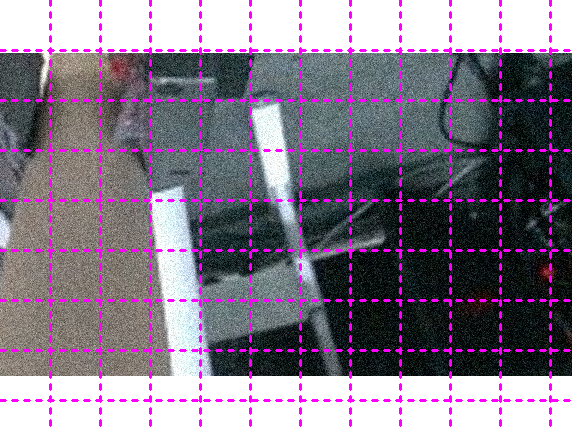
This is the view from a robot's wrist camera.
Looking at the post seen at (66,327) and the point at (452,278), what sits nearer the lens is the post seen at (66,327).
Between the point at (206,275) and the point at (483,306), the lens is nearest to the point at (483,306).
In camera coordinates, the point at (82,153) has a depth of 0.1 meters.
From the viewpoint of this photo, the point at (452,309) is 1.7 meters away.
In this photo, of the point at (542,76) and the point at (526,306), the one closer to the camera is the point at (542,76).
